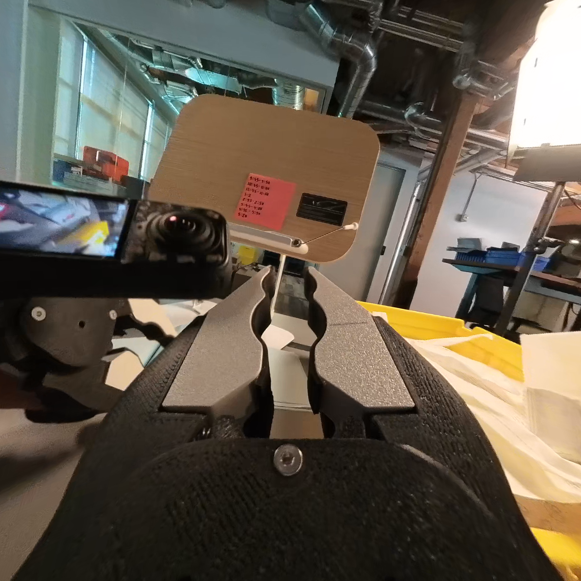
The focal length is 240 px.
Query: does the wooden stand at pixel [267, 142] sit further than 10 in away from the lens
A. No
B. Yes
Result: B
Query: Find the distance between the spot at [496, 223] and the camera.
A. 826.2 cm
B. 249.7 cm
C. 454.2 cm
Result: C
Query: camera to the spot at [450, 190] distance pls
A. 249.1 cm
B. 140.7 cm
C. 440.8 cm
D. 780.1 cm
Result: C
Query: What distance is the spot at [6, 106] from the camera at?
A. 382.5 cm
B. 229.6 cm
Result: B
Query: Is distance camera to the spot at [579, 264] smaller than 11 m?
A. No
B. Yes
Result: B
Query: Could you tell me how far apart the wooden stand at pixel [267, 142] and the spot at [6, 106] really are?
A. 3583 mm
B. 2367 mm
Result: A
